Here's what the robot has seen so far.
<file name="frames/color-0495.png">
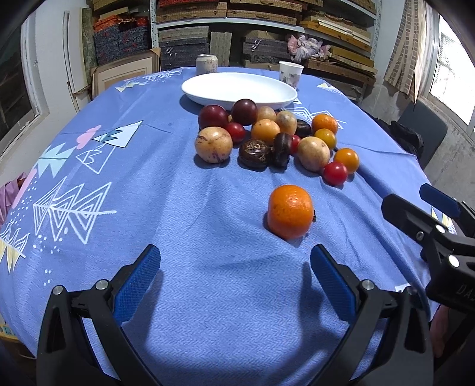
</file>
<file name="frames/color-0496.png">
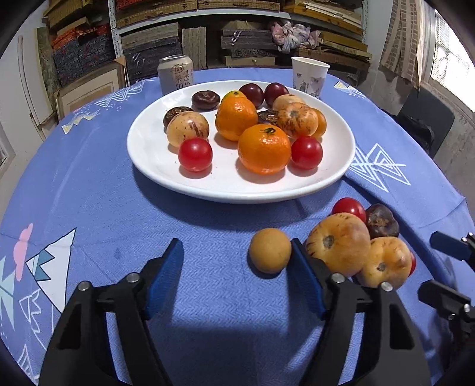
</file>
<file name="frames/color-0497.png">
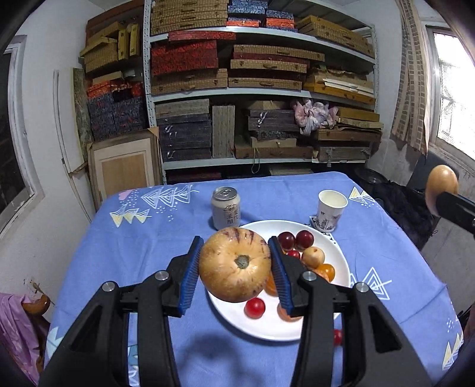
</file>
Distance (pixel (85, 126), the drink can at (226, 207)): 150.9 cm
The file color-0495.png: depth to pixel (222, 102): 28.1 cm
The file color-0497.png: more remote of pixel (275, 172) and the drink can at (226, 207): pixel (275, 172)
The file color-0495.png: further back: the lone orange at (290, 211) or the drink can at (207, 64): the drink can
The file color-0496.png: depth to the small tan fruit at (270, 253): 10.1 cm
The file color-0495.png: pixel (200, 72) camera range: 43.9 cm
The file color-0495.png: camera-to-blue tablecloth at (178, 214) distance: 17.0 cm
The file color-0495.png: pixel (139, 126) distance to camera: 28.7 cm
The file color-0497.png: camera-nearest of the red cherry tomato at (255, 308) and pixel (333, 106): the red cherry tomato at (255, 308)
